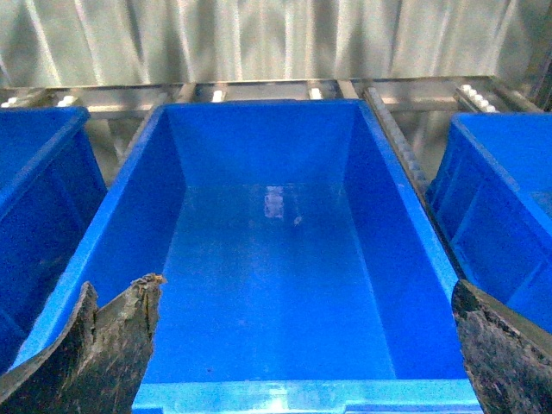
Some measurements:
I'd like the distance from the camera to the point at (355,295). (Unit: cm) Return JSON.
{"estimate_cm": 48.7}
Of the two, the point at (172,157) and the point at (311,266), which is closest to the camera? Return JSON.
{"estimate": "point at (311,266)"}
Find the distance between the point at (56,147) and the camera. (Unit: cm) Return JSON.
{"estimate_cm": 49.8}
